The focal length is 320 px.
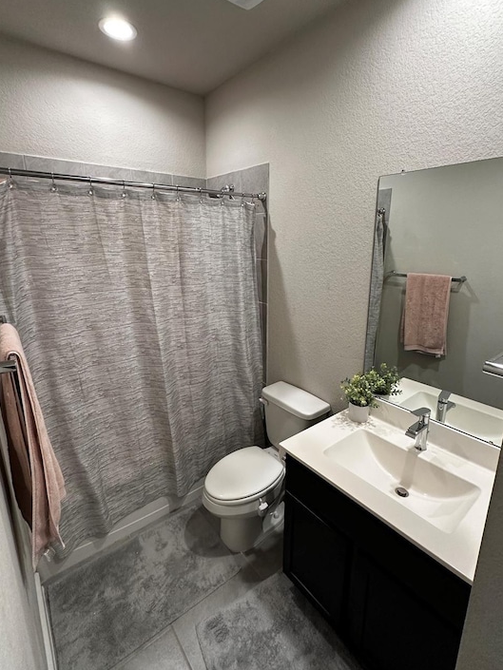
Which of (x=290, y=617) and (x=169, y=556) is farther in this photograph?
(x=169, y=556)

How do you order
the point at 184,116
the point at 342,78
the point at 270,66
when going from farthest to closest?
the point at 184,116 → the point at 270,66 → the point at 342,78

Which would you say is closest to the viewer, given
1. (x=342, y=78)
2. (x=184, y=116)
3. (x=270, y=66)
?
(x=342, y=78)

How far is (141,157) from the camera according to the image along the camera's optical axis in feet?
6.38

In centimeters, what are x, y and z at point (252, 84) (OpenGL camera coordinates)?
(1, 142, -174)

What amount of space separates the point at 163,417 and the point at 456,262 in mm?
1594

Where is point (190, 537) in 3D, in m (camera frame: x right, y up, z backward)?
(-0.34, -1.13, -1.89)

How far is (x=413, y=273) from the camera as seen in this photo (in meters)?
1.30

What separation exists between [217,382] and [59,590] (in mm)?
1224

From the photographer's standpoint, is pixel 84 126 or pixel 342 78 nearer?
pixel 342 78

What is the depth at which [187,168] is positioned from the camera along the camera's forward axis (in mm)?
2143

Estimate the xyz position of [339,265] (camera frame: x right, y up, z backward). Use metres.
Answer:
(0.43, 0.34, -1.53)

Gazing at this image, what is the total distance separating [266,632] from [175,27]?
8.86ft

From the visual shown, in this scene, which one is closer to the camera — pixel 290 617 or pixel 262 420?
pixel 290 617

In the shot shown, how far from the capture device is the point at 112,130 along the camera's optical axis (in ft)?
5.97

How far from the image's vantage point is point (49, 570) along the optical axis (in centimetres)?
168

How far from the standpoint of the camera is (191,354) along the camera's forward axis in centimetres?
187

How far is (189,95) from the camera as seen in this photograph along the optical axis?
2033mm

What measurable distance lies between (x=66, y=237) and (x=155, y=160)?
3.06 ft

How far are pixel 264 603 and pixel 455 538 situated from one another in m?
1.02

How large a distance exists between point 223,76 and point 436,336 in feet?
6.16

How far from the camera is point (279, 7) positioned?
1296mm

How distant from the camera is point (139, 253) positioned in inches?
62.4
